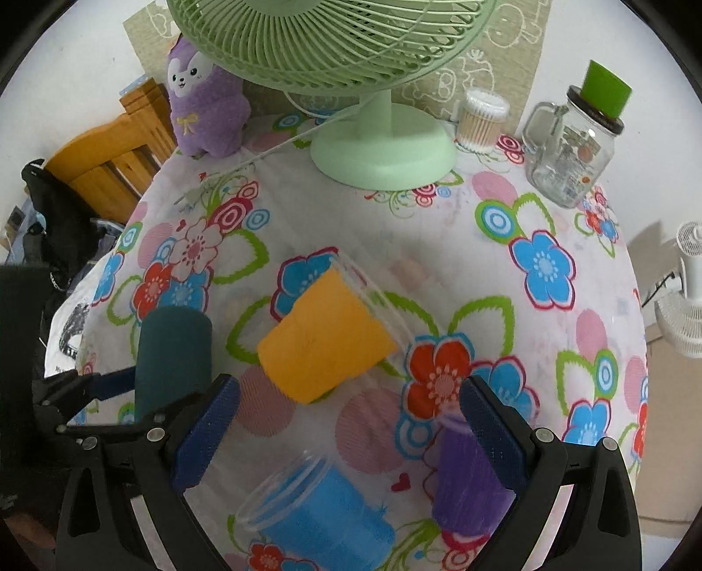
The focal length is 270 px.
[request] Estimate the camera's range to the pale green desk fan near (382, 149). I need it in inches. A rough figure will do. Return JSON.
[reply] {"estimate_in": 10}
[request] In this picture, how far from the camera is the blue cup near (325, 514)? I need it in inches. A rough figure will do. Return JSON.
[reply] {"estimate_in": 4}
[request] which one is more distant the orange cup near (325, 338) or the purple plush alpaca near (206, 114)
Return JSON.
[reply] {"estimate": "purple plush alpaca"}
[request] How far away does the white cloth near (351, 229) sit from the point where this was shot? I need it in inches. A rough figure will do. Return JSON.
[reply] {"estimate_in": 10}
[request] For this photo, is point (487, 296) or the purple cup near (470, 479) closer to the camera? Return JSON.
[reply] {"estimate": "purple cup near (470, 479)"}
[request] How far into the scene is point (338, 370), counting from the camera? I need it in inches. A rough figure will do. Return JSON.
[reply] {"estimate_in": 6}
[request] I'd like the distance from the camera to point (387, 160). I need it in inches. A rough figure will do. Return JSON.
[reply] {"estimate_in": 10}
